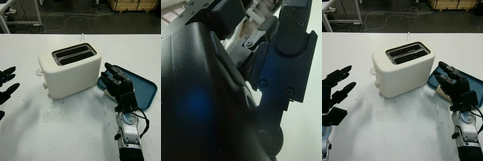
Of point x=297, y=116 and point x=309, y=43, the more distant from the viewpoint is point x=297, y=116.
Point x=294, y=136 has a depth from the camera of 8.3 inches.
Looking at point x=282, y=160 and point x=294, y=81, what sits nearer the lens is point x=294, y=81.
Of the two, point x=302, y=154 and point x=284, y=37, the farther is point x=302, y=154.
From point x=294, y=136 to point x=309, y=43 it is 7.2 inches.
